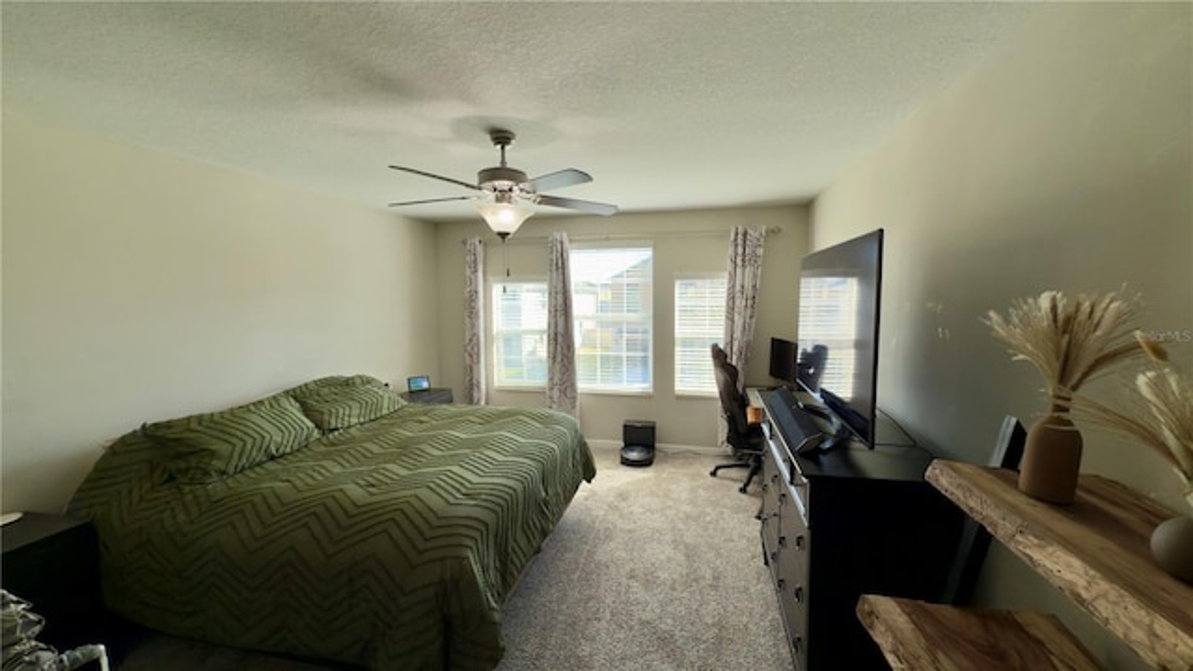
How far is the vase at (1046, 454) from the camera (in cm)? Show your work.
Edges: (1058, 415), (1042, 502)
True span: about 15.8 cm
Apparent span = sqrt((1058 - 1042)^2 + (502 - 415)^2) = 88 px
Focal length: about 440 px
Depth = focal length * true span / apparent span = 440 * 15.8 / 88 = 79.0 cm
